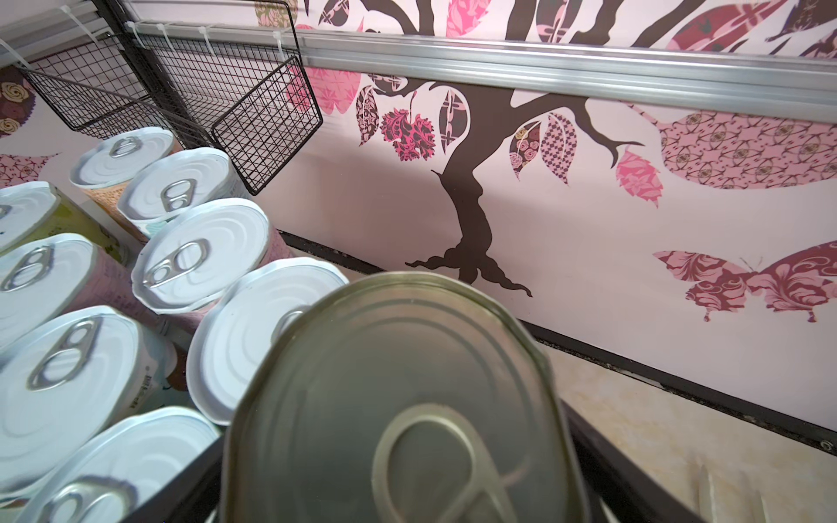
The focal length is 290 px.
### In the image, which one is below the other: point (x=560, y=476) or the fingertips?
Point (x=560, y=476).

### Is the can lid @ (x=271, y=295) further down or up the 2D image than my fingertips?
Up.

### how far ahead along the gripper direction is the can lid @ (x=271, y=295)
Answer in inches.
~2.2 inches.

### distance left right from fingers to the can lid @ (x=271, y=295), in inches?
Left 2.5 inches.

